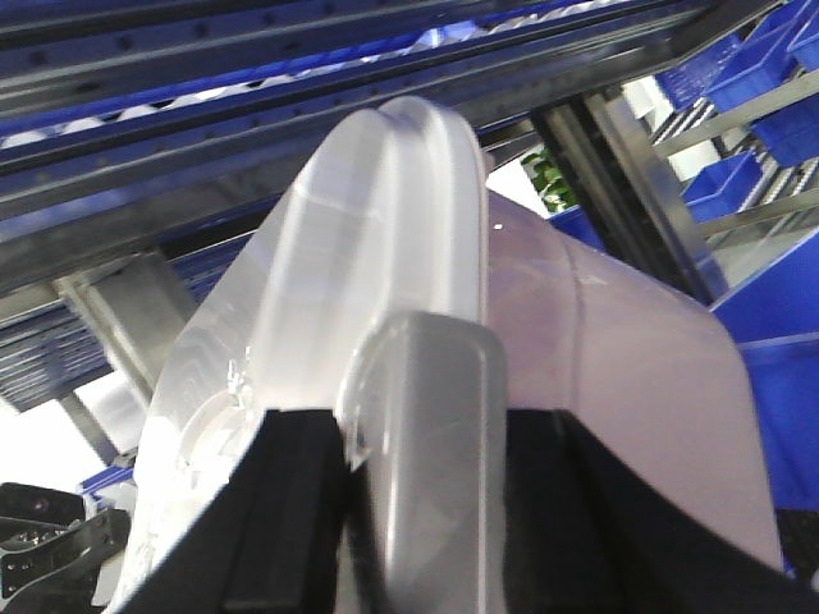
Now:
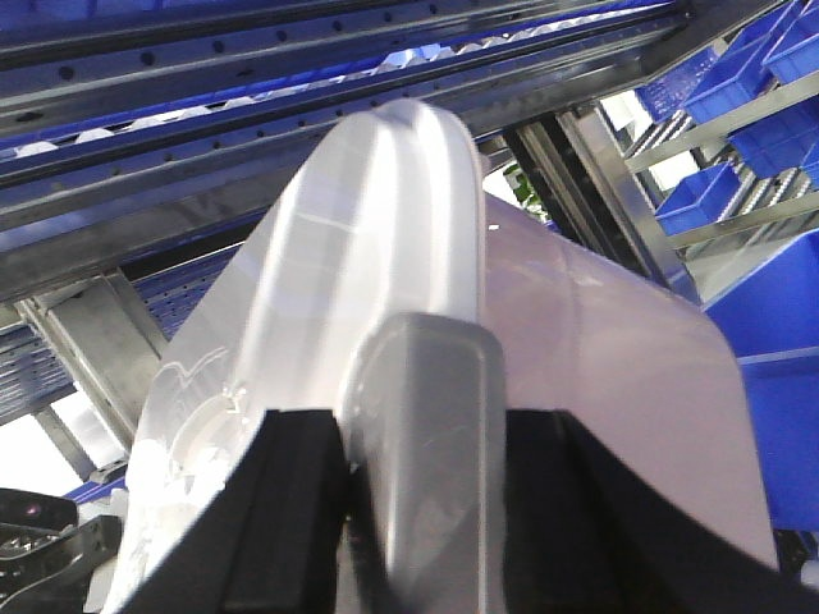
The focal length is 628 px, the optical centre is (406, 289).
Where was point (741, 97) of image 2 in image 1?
[765, 85]
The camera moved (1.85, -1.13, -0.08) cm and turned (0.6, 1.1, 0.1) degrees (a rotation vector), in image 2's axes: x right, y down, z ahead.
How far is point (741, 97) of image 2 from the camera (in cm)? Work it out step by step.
In image 1: (765, 85)
Lens distortion: small
With the camera's turn undone = (765, 85) rotated by (-0.6, -1.1, -0.1) degrees = (748, 94)
Parallax in x = 748 - 741 = 7 px, too small to triangulate
Estimated depth ≈ 180.5 cm
